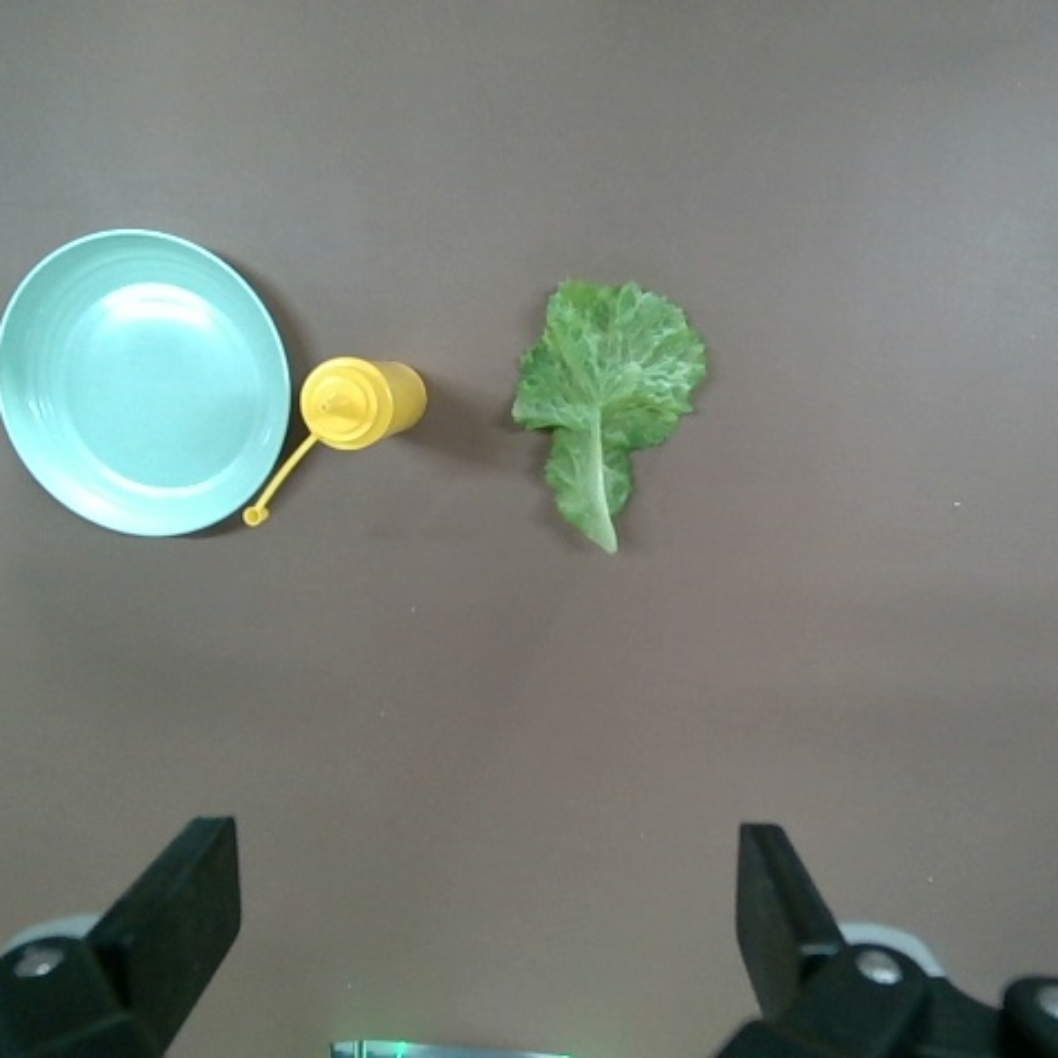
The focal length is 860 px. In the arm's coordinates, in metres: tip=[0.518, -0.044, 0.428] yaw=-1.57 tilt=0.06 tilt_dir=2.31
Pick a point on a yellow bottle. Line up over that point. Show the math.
Yellow bottle: at (358, 402)
Spot straight below the gripper: (560, 519)
Error right in the image ≈ -0.097 m
Error up in the image ≈ 0.083 m
Image right, in the arm's axes = (cos(yaw), sin(yaw)) = (cos(-1.57), sin(-1.57)) = (0.001, -1.000)
Image up, in the arm's axes = (-sin(yaw), cos(yaw)) = (1.000, 0.001)
Move = error right × image right + error up × image up = -0.097 × (0.001, -1.000) + 0.083 × (1.000, 0.001) = (0.083, 0.097) m
Target = tip + move = (0.518, -0.044) + (0.083, 0.097) = (0.601, 0.053) m
Length of the move = √(0.083² + 0.097²) = 0.128 m
Lined up before the move (within 0.02 m)? 0.128 ≥ 0.02, so no
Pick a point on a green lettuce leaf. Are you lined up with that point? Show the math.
Green lettuce leaf: at (618, 362)
Spot straight below the gripper: (560, 519)
Error right in the image ≈ 0.039 m
Error up in the image ≈ 0.106 m
Image right, in the arm's axes = (cos(yaw), sin(yaw)) = (cos(-1.57), sin(-1.57)) = (0.001, -1.000)
Image up, in the arm's axes = (-sin(yaw), cos(yaw)) = (1.000, 0.001)
Move = error right × image right + error up × image up = 0.039 × (0.001, -1.000) + 0.106 × (1.000, 0.001) = (0.106, -0.039) m
Target = tip + move = (0.518, -0.044) + (0.106, -0.039) = (0.624, -0.083) m
Length of the move = √(0.106² + (-0.039)²) = 0.113 m
Lined up (within 0.02 m)? 0.113 ≥ 0.02, so no
